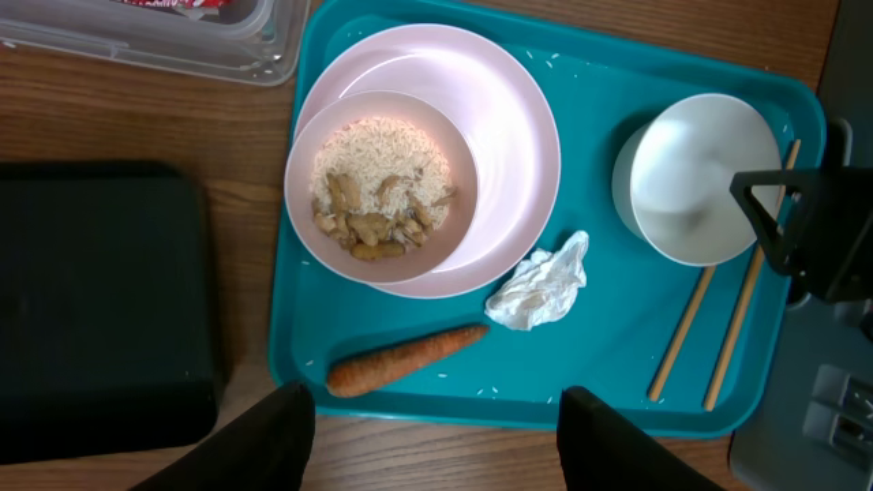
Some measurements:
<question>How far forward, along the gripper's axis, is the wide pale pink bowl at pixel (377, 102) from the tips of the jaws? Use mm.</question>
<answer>222 mm.</answer>
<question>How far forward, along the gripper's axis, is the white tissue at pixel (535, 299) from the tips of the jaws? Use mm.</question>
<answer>208 mm.</answer>
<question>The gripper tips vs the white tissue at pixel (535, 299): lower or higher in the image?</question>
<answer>Lower.</answer>
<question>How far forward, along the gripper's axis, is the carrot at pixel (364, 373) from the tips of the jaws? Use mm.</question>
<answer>177 mm.</answer>
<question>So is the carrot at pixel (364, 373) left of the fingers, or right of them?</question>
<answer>Left.</answer>
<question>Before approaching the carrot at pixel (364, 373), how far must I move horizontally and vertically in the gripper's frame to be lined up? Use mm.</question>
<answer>Left: 53 mm and down: 151 mm.</answer>
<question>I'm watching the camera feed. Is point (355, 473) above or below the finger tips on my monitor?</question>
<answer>Below.</answer>
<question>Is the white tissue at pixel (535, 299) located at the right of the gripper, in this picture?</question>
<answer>Yes.</answer>
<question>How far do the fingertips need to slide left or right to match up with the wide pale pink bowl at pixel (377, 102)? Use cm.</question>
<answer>Left: 3.8 cm.</answer>
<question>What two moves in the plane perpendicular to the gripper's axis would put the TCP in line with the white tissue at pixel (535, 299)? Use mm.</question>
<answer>Right: 73 mm and down: 108 mm.</answer>
